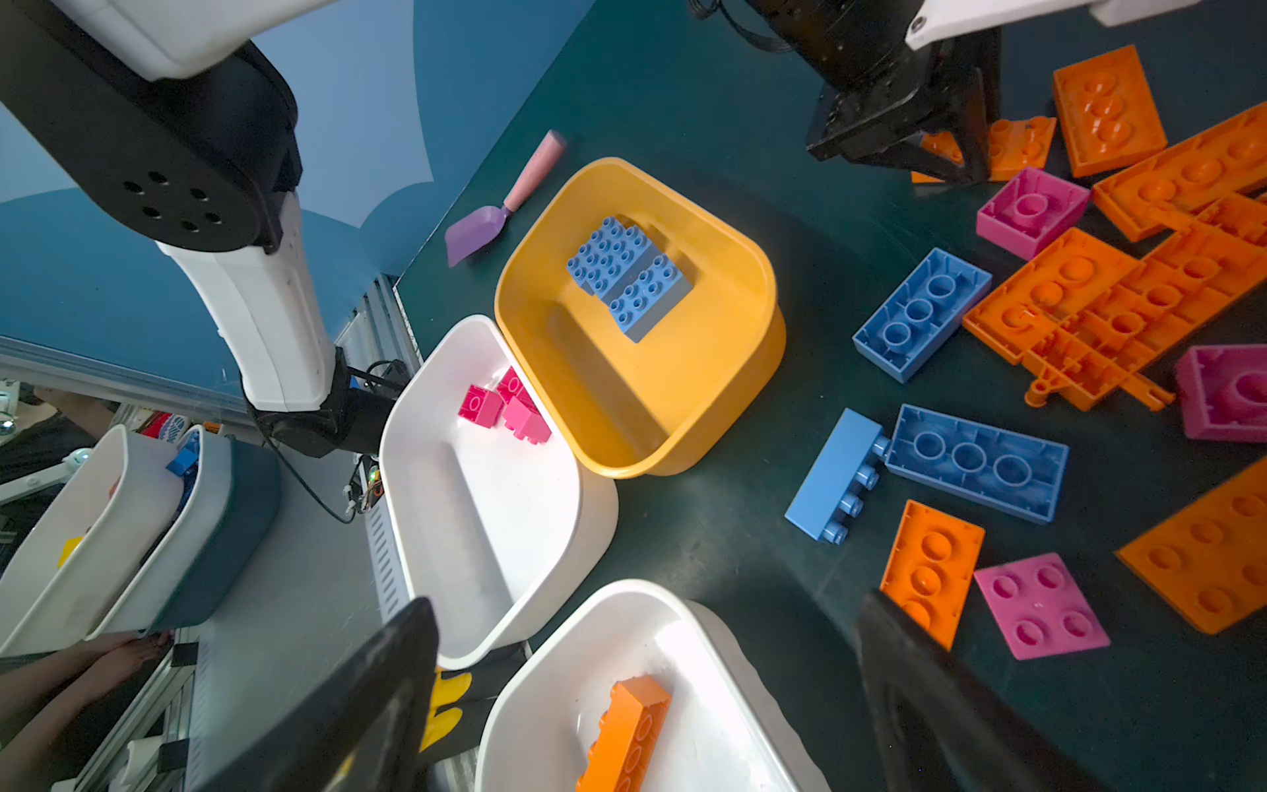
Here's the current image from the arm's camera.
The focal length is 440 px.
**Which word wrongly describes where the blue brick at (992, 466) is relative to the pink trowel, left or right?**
Left

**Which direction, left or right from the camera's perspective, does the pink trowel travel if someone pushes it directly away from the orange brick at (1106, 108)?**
Left

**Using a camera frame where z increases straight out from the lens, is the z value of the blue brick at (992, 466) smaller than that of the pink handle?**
Yes

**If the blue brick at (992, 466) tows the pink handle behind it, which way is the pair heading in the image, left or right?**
Right

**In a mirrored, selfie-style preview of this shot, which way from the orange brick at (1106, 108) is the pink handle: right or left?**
Right

